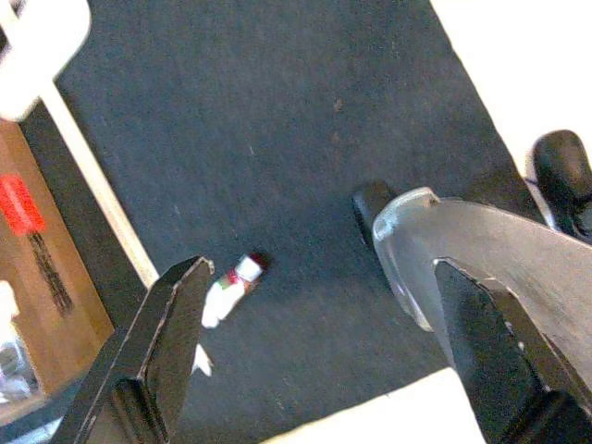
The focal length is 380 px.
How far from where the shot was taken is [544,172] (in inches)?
23.08

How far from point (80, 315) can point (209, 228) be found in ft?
0.85

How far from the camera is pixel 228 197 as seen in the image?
65.3 centimetres

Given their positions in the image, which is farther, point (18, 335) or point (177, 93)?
point (177, 93)

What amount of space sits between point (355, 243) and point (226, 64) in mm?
373

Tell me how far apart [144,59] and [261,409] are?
0.65 m

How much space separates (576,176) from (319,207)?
39.4 cm

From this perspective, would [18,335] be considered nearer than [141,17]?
Yes

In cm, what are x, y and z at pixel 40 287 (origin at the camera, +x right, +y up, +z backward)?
(-39.8, -9.8, -58.4)

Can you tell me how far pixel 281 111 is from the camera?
63.1cm

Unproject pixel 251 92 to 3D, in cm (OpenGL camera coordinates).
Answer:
(-7.8, 22.1, -63.5)

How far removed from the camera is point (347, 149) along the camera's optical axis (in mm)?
619

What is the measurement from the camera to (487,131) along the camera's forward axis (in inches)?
23.45

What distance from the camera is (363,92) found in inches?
24.07

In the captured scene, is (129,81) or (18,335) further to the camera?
(129,81)

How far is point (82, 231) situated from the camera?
692 millimetres

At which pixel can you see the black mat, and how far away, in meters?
(278, 139), 0.633 meters

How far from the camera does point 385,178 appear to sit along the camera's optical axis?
2.011 ft
